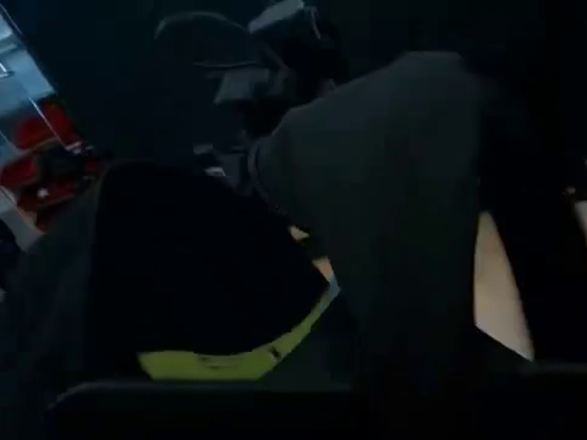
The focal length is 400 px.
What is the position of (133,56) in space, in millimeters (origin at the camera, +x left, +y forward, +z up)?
(504, 1319, 521)

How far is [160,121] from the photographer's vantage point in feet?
4.657

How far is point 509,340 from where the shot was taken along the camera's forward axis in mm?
473

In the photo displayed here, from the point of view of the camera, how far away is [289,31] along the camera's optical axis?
1.184ft

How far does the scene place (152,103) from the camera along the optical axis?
1392 mm

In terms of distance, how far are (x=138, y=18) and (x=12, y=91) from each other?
3.696m

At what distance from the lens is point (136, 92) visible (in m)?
1.383

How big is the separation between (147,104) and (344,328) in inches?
58.10

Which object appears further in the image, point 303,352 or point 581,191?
point 581,191

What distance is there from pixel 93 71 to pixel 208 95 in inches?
15.45

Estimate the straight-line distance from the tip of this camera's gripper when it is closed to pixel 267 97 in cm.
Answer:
27.1

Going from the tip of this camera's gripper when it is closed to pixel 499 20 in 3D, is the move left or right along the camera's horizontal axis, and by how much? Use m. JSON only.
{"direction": "right", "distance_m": 0.415}

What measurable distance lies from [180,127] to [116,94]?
232mm

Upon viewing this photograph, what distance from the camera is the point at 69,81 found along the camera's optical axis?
1.416 meters

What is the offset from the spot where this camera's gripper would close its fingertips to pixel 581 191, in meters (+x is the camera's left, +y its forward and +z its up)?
(-0.496, 0.551, 0.072)

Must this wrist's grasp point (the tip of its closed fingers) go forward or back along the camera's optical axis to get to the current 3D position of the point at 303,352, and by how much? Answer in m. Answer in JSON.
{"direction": "back", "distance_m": 0.044}

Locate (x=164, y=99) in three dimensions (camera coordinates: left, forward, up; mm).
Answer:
(426, 1377, 403)

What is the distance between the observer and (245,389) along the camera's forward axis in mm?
35

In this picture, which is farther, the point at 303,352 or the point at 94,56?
the point at 94,56

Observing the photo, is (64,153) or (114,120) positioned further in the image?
(64,153)

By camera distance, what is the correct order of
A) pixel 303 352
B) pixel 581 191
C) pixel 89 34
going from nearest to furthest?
pixel 303 352 → pixel 581 191 → pixel 89 34

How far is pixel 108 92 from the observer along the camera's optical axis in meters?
1.407

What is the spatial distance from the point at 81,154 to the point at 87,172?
0.109m

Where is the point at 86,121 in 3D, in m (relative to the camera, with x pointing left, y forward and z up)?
(0.732, 1.487, 0.350)

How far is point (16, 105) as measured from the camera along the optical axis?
4.165m

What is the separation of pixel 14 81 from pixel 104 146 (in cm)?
340.8

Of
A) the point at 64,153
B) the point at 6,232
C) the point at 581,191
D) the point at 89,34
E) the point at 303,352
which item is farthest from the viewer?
the point at 6,232
